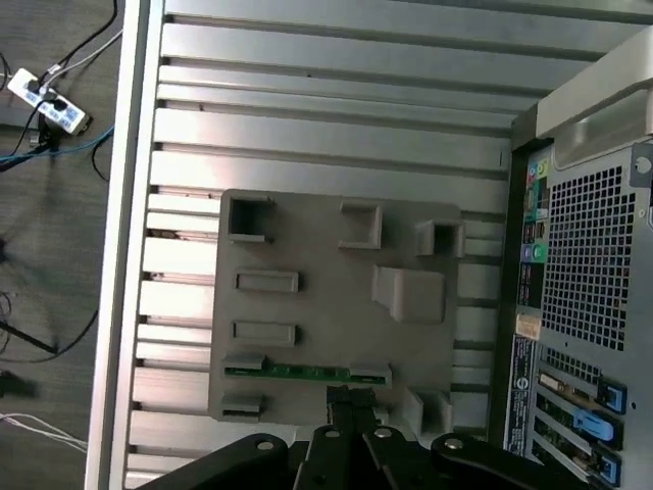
Query: Where along the depth axis is the surface at <144, 313>, counting from the camera? I need it in cm. Just the number.
Result: 36.8
Query: Find the real distance, not the image one, between the surface at <399, 144> and the surface at <488, 66>. I need it in cm. Just the number.
Result: 11.1
Query: In this photo, does the surface at <237, 41> lie less than 71 centimeters from the point the shot was taken from? (yes/no)
Result: yes
Query: Give me the direct distance from the surface at <144, 313> to the surface at <335, 205>. I need it in cm. Just the number.
Result: 20.0
Query: I need to know: is the surface at <569, 342> nearer the camera than the surface at <299, 134> is? (yes/no)
Result: yes
Query: how far apart the surface at <299, 134> and the surface at <237, 41>
I need it in cm. Just the number.
Result: 10.4
Query: Find out if the surface at <335, 205> is farther than 90 centimeters from the camera
(yes/no)
Result: no
